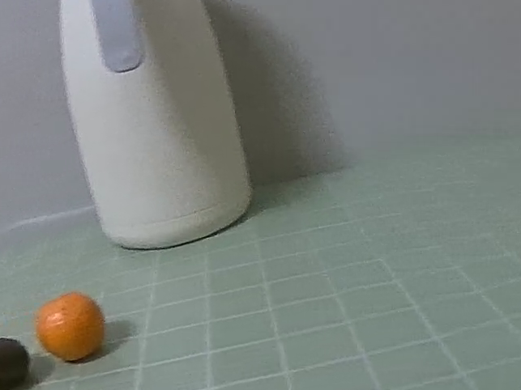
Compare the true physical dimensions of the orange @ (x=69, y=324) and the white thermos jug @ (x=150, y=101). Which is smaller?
The orange.
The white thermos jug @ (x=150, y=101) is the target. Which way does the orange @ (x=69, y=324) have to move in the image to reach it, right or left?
Right.
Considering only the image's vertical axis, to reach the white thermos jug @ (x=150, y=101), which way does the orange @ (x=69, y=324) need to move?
Up.
